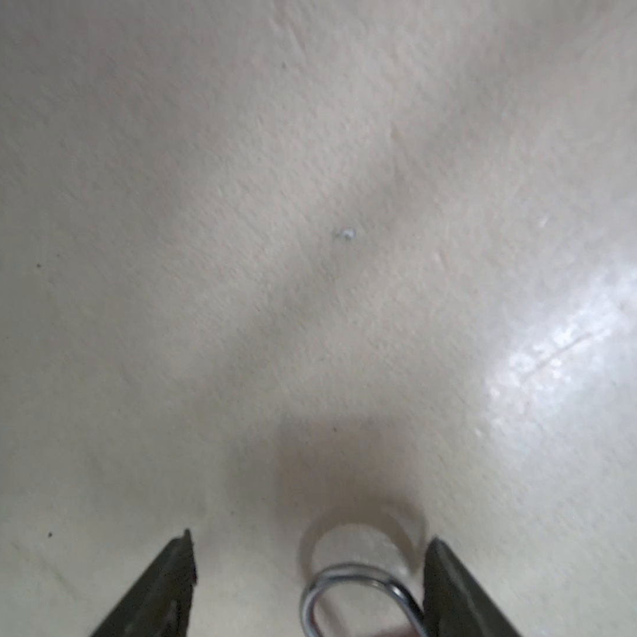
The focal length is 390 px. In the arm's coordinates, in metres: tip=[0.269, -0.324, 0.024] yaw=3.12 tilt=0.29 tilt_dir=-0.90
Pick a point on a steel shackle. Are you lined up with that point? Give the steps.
Steel shackle: pixel (361, 586)
Spot straight below the gripper: (312, 533)
Error right in the picture ≈ 0.014 m
Error up in the picture ≈ -0.015 m
Picture right, in the arm's axes = (cos(yaw), sin(yaw)) = (cos(3.12), sin(3.12)) = (-1.000, 0.022)
Picture up, in the arm's axes = (-sin(yaw), cos(yaw)) = (-0.022, -1.000)
Move = error right * picture right + error up * picture up = 0.014 * (-1.000, 0.022) + (-0.015) * (-0.022, -1.000) = (-0.014, 0.015) m
Goal = tip + move = (0.269, -0.324) + (-0.014, 0.015) = (0.255, -0.309) m
Length of the move = sqrt((-0.014)^2 + 0.015^2) = 0.021 m
Lined up (within 0.02 m)? 0.021 >= 0.02, so no
